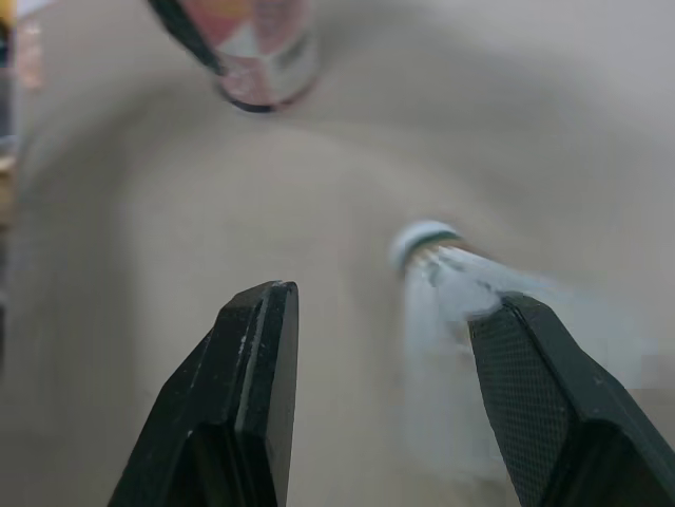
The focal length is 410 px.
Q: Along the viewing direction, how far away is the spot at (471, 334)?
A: 9.6 cm
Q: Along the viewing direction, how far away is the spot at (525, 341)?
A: 7.1 cm
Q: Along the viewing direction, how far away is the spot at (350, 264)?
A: 15.9 cm
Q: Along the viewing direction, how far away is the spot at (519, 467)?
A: 7.2 cm
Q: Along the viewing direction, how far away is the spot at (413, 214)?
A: 16.6 cm
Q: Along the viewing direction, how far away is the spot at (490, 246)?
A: 14.8 cm
